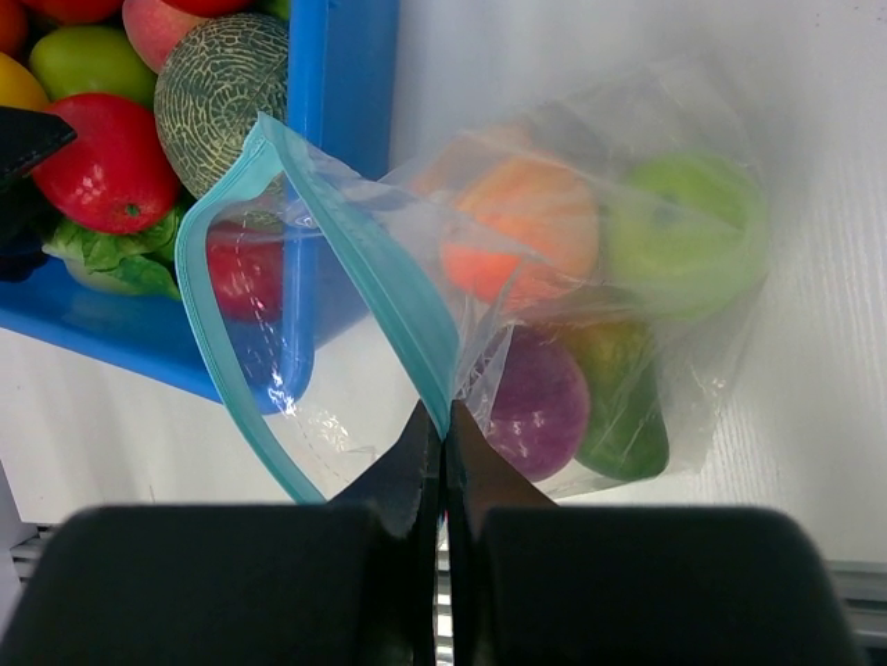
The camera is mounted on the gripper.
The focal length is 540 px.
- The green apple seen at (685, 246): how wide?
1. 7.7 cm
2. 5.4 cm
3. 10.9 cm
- 1.
